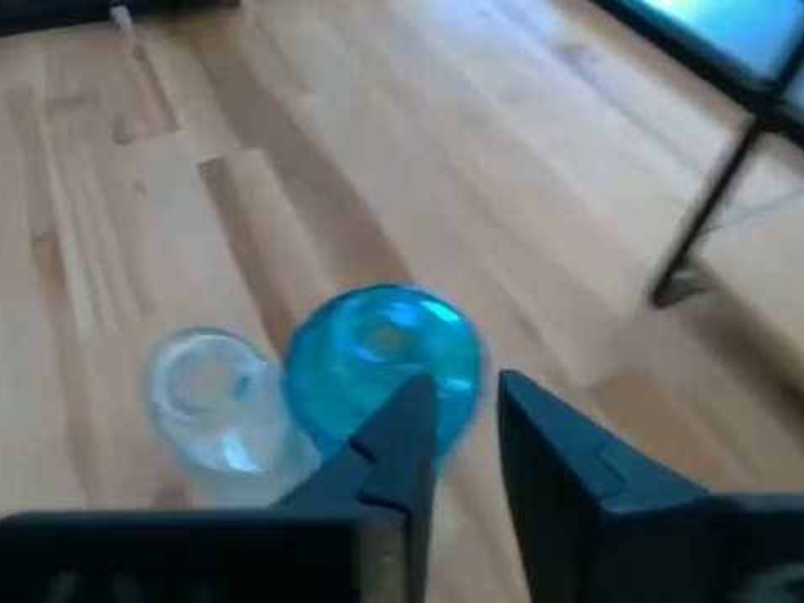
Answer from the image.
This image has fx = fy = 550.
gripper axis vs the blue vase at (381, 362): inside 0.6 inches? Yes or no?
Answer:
No.
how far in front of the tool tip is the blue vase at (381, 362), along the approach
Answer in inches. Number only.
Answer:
2.4
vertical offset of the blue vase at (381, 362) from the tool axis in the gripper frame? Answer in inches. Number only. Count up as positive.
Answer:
-0.9
